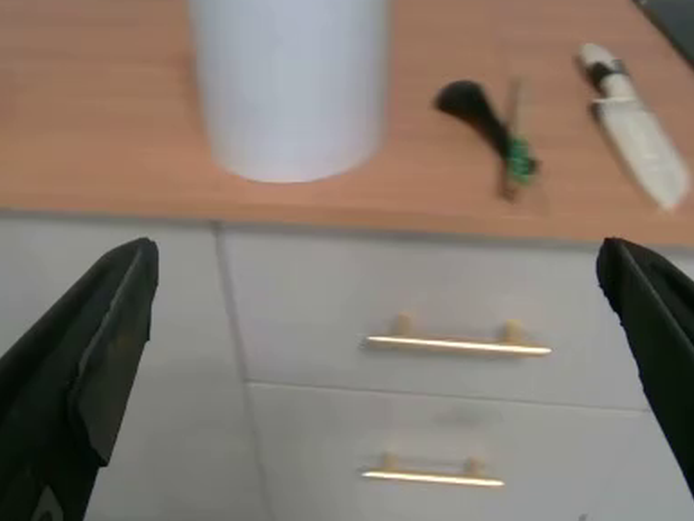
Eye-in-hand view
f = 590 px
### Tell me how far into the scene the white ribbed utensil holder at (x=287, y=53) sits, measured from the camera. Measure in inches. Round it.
14 in

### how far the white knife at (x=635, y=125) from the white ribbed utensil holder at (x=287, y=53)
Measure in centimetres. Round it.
28 cm

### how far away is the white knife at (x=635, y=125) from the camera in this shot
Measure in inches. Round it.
18 in

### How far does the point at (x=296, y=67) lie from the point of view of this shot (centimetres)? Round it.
36 cm

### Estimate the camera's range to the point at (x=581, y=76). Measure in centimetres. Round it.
54 cm

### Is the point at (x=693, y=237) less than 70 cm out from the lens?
yep

